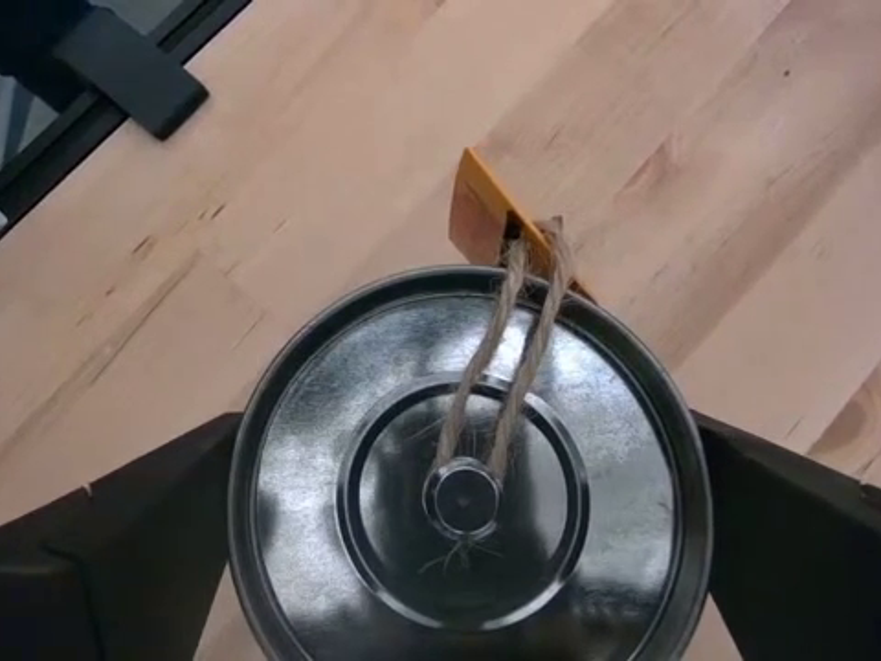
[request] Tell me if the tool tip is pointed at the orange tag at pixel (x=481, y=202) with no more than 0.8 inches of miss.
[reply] No
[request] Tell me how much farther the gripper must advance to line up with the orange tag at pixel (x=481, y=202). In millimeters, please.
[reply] 31 millimeters
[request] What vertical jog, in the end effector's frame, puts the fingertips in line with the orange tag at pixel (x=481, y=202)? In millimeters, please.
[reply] Up 38 millimeters
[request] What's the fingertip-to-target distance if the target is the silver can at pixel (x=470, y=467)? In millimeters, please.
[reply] 18 millimeters
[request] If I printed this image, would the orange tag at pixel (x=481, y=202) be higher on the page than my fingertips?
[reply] Yes
